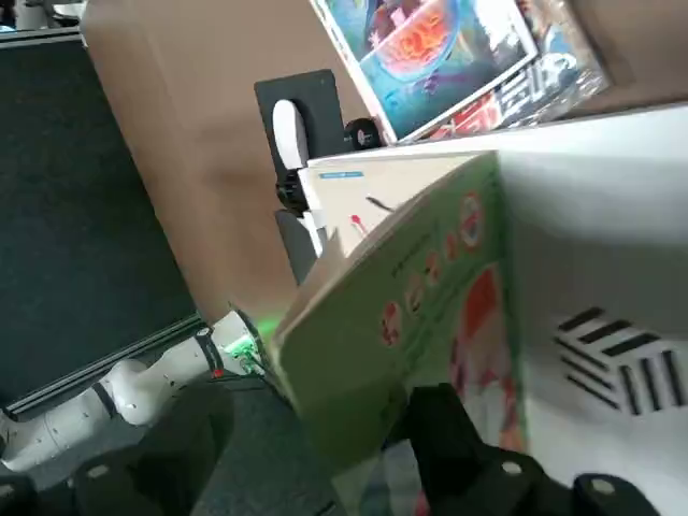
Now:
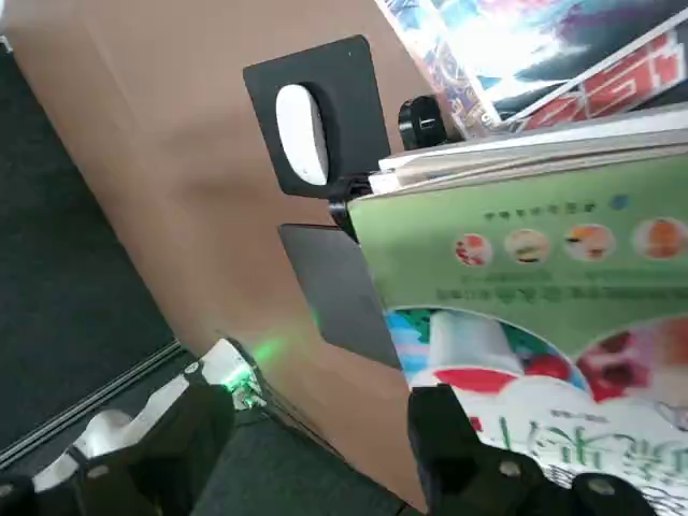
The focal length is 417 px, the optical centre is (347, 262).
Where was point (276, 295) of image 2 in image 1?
[274, 271]
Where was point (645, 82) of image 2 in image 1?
[484, 123]
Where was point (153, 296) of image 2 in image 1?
[181, 270]
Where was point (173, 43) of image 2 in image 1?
[207, 57]
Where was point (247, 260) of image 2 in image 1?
[254, 240]
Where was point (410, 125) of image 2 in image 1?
[350, 138]
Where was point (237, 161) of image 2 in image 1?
[248, 155]
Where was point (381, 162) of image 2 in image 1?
[308, 162]
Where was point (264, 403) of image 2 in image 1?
[263, 372]
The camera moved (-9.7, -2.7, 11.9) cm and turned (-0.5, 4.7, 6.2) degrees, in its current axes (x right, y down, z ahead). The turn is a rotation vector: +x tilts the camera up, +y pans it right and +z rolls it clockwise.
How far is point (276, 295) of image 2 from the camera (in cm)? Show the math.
In image 1: (274, 271)
Lens distortion: small
With the camera's turn undone = (274, 271) rotated by (0.5, -4.7, -6.2) degrees = (239, 277)
Shift in x = 239 − 276 = -37 px
Pixels from centre = 239 − 347 = -108 px
Depth = (focal length × move right − pixels from centre × move ahead) ÷ shift = (417 × (-9.7) − (-108) × 11.9) ÷ (-37) = (-4044.9 − (-1285.2)) ÷ (-37) = -2759.7 ÷ (-37) = 74.6 cm
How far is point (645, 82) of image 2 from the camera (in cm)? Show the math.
In image 1: (484, 123)
Lens distortion: small
With the camera's turn undone = (484, 123) rotated by (0.5, -4.7, -6.2) degrees = (432, 110)
Shift in x = 432 − 645 = -213 px
Pixels from centre = 432 − 347 = 85 px
Depth = (focal length × move right − pixels from centre × move ahead) ÷ shift = (417 × (-9.7) − 85 × 11.9) ÷ (-213) = (-4044.9 − 1011.5) ÷ (-213) = -5056.4 ÷ (-213) = 23.7 cm
